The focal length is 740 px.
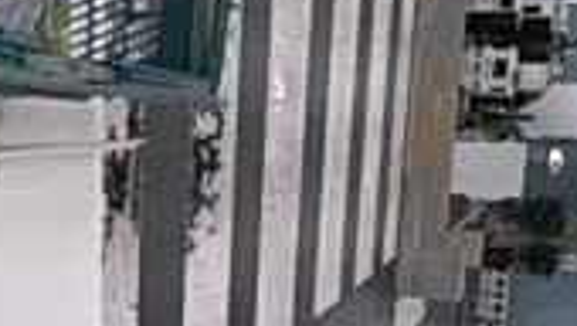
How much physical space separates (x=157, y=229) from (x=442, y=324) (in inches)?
345.19

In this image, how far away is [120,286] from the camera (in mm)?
2108

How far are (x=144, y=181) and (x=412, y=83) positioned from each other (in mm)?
4528

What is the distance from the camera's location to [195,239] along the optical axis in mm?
2591

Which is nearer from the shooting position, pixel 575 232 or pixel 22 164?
pixel 22 164

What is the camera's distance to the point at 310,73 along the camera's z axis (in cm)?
376.9

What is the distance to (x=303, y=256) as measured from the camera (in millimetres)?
3871

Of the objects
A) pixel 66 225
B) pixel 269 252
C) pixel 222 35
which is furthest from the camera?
pixel 269 252

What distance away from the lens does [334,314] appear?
15.103 ft

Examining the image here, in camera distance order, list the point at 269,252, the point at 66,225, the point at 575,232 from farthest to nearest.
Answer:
the point at 575,232 → the point at 269,252 → the point at 66,225

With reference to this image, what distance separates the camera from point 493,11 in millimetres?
8980

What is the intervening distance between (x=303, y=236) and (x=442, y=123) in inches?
159.93

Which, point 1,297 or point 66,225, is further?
point 66,225

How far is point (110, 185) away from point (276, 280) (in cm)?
160.1

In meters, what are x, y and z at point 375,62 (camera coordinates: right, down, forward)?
(0.548, -0.650, 5.118)

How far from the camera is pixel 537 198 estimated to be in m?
14.896

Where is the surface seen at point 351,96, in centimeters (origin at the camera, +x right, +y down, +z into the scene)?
(35.6, -38.6, 459.3)

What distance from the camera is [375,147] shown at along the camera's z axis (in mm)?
5337

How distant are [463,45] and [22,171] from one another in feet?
26.634

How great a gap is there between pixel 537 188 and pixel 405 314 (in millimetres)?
8530

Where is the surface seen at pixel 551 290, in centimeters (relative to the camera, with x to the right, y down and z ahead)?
(504.3, 252.2, 1498.1)

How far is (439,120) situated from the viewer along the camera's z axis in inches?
294.14
